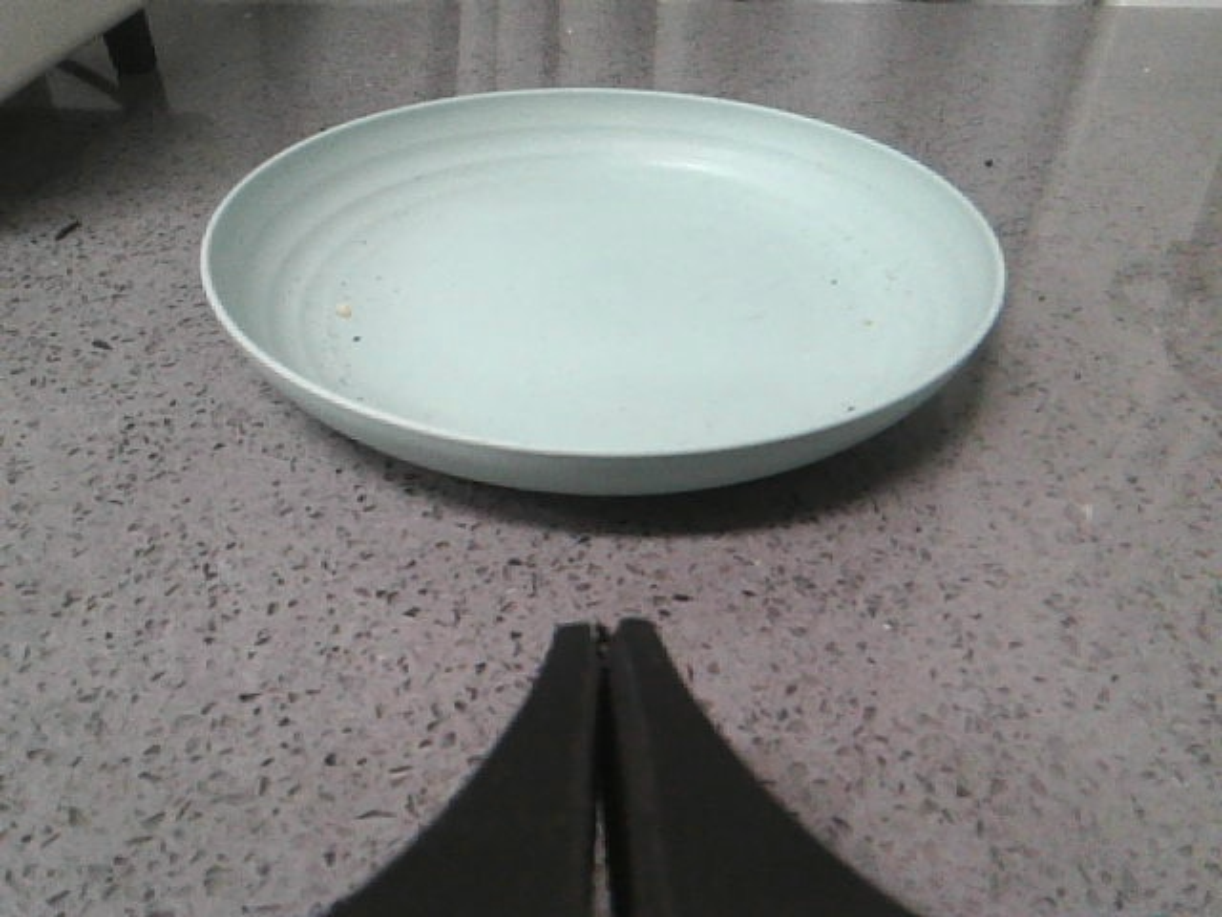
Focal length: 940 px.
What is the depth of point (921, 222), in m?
0.27
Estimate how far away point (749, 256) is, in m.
0.28
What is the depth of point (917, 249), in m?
0.27
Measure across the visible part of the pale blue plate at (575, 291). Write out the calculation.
True span ~ 17.9 cm
Edges: (207, 291), (1001, 291)
Apparent span = 1001 - 207 = 794 px
